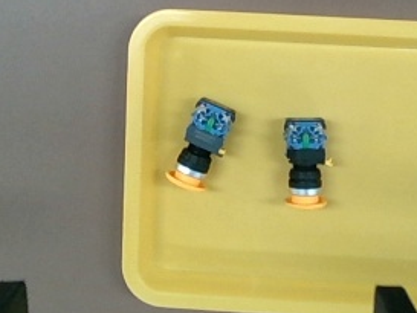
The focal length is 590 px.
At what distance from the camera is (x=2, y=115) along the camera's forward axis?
56.0 cm

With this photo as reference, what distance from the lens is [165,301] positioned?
55.1 centimetres

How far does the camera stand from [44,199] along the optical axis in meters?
0.572

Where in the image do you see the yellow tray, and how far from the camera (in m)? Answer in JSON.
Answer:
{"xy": [319, 26], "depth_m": 0.486}

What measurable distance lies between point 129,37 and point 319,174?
0.210 m

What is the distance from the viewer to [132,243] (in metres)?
0.544

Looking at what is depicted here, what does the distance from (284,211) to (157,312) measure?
15.5cm

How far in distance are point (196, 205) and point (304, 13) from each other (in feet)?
0.662

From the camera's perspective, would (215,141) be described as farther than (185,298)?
No

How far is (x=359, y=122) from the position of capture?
20.73 inches

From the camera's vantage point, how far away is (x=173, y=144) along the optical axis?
547 millimetres

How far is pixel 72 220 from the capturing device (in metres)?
0.574

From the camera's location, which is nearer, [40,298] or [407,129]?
[407,129]

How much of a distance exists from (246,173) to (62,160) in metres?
0.172

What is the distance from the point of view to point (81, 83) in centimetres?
54.5

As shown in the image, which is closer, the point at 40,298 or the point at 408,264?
the point at 408,264

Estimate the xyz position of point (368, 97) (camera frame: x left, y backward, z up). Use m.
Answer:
(-0.144, -0.521, 0.053)

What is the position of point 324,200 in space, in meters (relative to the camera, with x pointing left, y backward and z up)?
(-0.102, -0.521, -0.038)
